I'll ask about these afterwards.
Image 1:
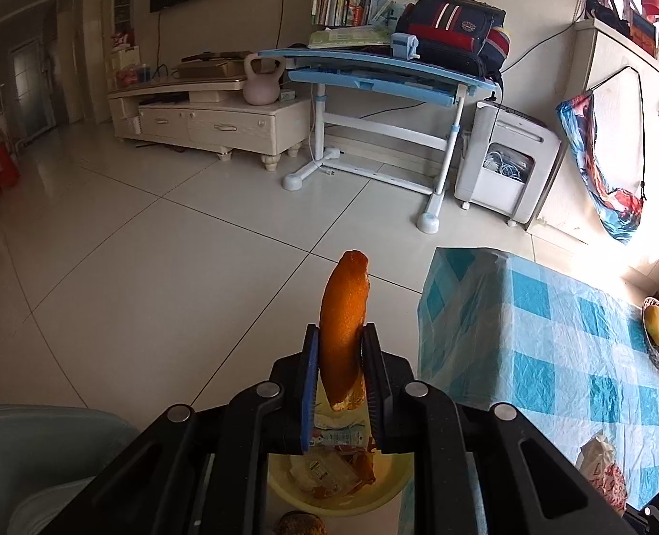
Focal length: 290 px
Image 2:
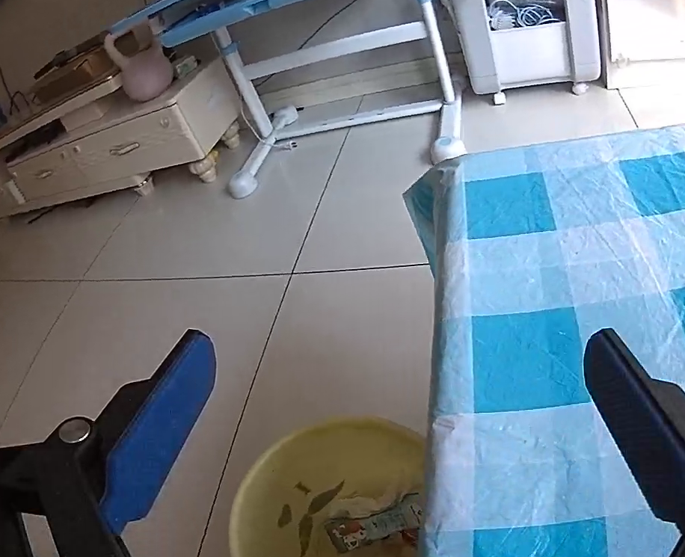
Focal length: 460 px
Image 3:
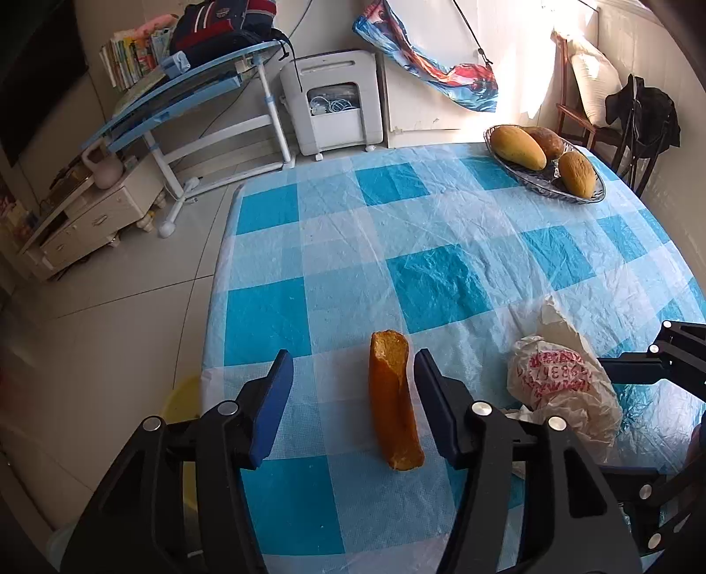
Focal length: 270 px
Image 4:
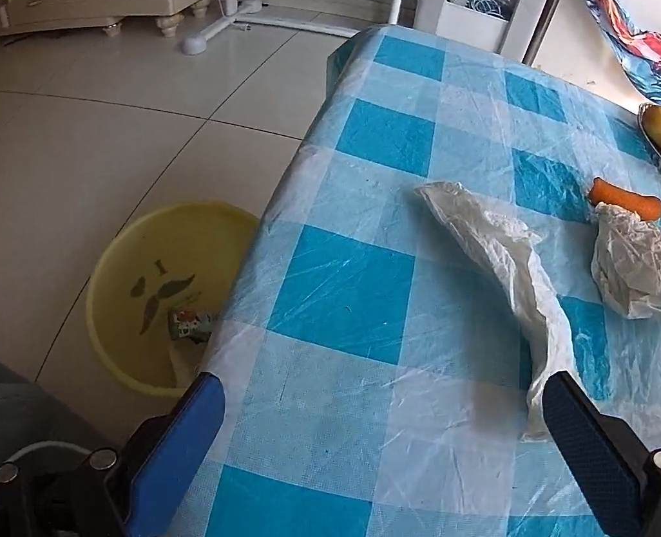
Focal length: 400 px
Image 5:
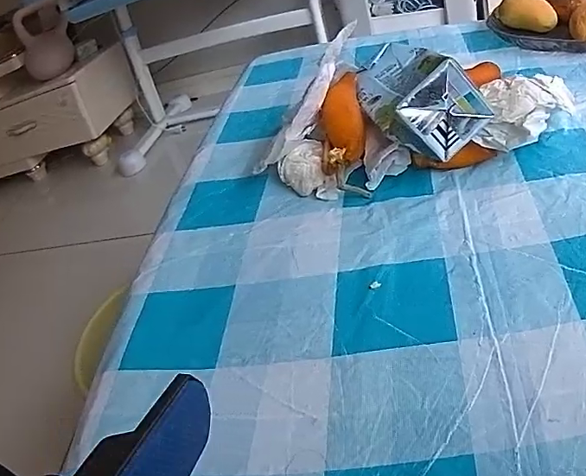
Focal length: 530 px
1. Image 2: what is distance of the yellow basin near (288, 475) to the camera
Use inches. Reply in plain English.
The z-distance from the camera to the yellow basin near (288, 475) is 17.7 inches.
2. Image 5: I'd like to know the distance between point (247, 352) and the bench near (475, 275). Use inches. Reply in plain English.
In the real scene, point (247, 352) and the bench near (475, 275) are separated by 4.5 inches, point to point.
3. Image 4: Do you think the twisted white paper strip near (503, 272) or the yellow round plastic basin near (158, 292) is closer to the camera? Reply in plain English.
In the depth comparison of the twisted white paper strip near (503, 272) and the yellow round plastic basin near (158, 292), the closer one is the twisted white paper strip.
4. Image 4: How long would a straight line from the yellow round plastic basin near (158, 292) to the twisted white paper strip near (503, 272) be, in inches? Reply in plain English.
Measured in 3D, the distance from the yellow round plastic basin near (158, 292) to the twisted white paper strip near (503, 272) is 17.6 inches.
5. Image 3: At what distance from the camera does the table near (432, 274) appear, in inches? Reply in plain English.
The table near (432, 274) lies at roughly 6.7 inches from the camera.
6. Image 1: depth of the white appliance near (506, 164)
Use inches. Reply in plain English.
Relative to the camera, the white appliance near (506, 164) sits at a depth of 38.1 inches.
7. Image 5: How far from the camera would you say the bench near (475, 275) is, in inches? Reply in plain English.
The bench near (475, 275) lies at roughly 9.6 inches from the camera.
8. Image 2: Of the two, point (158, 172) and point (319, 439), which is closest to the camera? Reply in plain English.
Looking at point (158, 172) and point (319, 439), what sits nearer the lens is point (319, 439).
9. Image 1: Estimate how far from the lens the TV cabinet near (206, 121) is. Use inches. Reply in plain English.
From where the picture was taken, the TV cabinet near (206, 121) is about 49.5 inches away.
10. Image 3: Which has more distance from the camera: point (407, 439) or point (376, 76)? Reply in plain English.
Comparing point (376, 76) with point (407, 439), the object at greater depth is point (376, 76).
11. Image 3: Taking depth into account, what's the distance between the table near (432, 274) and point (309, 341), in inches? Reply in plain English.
A straight line from the table near (432, 274) to point (309, 341) would be 3.4 inches long.
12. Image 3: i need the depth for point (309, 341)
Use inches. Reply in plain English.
Point (309, 341) lies at roughly 6.1 inches from the camera.
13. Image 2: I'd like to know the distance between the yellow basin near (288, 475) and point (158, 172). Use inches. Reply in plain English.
Measured in 3D, the distance from the yellow basin near (288, 475) to point (158, 172) is 56.7 inches.
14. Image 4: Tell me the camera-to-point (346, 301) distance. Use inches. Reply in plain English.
Point (346, 301) sits 6.8 inches from the camera.
